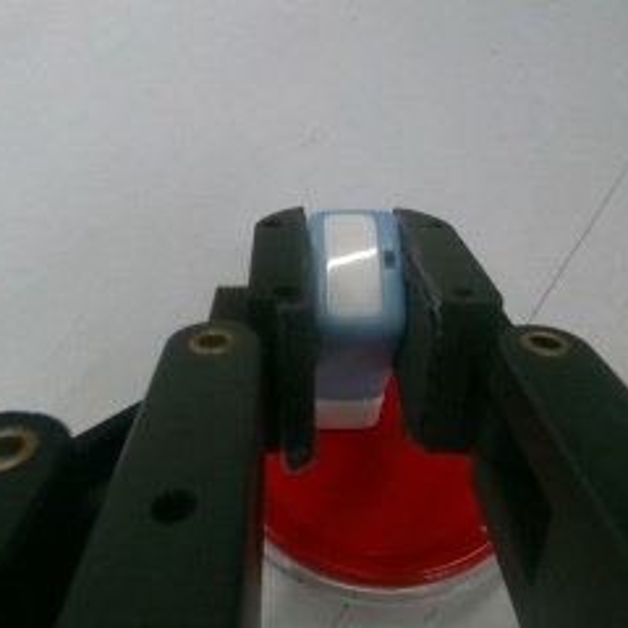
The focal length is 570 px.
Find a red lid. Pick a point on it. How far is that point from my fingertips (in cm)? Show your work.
Where the fingertips would meet: pixel (333, 289), depth: about 10.8 cm
Red lid: pixel (372, 516), depth: about 11.6 cm
Forward = object depth - fingertip depth = 11.6 - 10.8 = 0.8 cm
Right of the fingertips: about 0.8 cm
Down from the fingertips: about 4.6 cm
Total distance = sqrt(forward^2 + right^2 + down^2) = sqrt(0.8^2 + 0.8^2 + 4.6^2) = 4.7 cm
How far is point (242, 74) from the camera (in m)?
0.199
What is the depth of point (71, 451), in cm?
6.3
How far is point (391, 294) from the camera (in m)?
0.097
